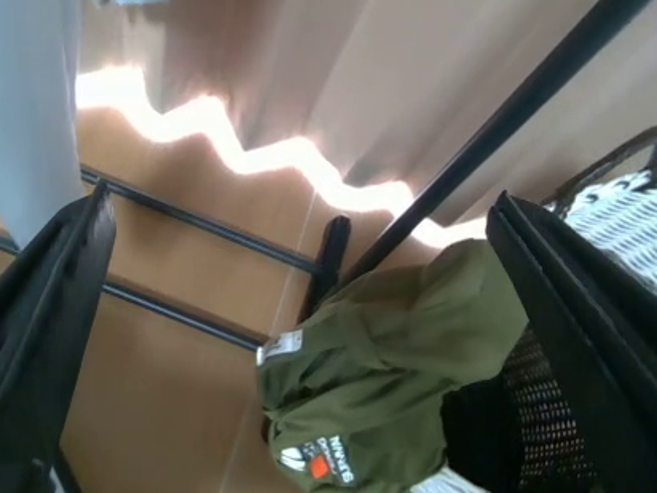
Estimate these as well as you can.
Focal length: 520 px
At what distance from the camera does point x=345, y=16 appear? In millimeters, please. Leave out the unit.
613
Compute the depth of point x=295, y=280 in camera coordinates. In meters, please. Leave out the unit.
0.835
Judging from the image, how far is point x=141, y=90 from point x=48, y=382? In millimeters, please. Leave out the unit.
797
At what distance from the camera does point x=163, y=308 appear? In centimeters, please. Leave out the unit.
75.1
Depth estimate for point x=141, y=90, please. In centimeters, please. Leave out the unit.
81.8
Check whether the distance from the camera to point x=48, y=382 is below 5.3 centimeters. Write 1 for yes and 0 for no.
0
